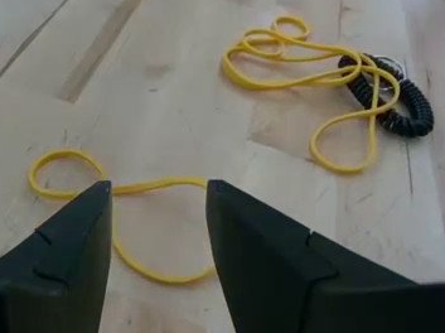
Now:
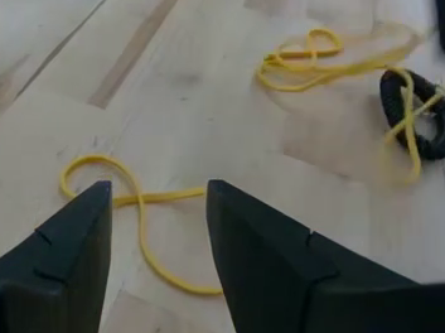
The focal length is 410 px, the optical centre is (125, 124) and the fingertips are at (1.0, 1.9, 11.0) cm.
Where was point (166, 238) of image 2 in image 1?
[135, 229]
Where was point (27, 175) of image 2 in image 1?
out of view
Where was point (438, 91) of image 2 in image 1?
[403, 75]
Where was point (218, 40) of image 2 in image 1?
[188, 30]
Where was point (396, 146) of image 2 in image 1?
[362, 130]
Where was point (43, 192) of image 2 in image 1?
[12, 188]
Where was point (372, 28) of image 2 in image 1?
[339, 14]
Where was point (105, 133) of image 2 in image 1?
[74, 127]
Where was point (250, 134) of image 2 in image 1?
[219, 123]
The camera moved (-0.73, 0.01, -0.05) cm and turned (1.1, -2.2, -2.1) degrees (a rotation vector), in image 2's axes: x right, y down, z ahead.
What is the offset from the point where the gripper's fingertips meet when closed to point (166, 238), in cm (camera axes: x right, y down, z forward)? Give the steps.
Same point in image 1: (135, 229)
Lens distortion: small
With the camera's turn undone = (135, 229) rotated by (-1.1, 2.2, 2.1) degrees = (147, 238)
Shift in x = 147 - 166 = -19 px
Pixels from centre = 147 - 125 = 22 px
Depth = (focal length * move right - pixels from centre * move ahead) / shift = (410 * (-0.73) - 22 * (-0.05)) / (-19) = (-299.3 - (-1.1)) / (-19) = -298.2 / (-19) = 15.7 cm
Right of the camera = (x - centre x) * depth / focal length = (166 - 125) * 15.7 / 410 = 1.6 cm
Down from the camera = (y - centre y) * depth / focal length = (238 - 124) * 15.7 / 410 = 4.4 cm
From the fingertips = (right, down, depth) - fingertips = (1.6, 4.4, 15.7) - (1.0, 1.9, 11.0) = (0.6, 2.5, 4.7) cm
Would the fingertips close on that exact spot? no
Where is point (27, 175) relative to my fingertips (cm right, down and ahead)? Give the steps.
Same point in image 1: out of view, so can't triangulate
Estimated depth ~ 18.1 cm
Right of the camera = (x - centre x) * depth / focal length = (27 - 125) * 18.1 / 410 = -4.3 cm
Down from the camera = (y - centre y) * depth / focal length = (175 - 124) * 18.1 / 410 = 2.3 cm
From the fingertips = (right, down, depth) - fingertips = (-4.3, 2.3, 18.1) - (1.0, 1.9, 11.0) = (-5.3, 0.4, 7.1) cm
Would the fingertips close on that exact spot? no
